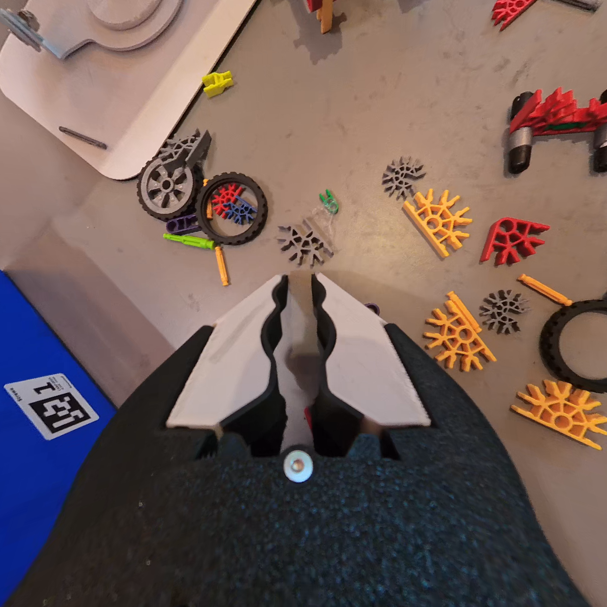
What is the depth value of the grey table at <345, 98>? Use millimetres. ~154 millimetres
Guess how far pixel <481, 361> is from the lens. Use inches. ~5.4 inches
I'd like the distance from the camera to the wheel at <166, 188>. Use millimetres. ~170 millimetres
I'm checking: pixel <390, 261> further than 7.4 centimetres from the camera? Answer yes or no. yes
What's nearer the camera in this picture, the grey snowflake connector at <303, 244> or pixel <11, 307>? the grey snowflake connector at <303, 244>
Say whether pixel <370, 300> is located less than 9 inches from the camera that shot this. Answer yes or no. yes
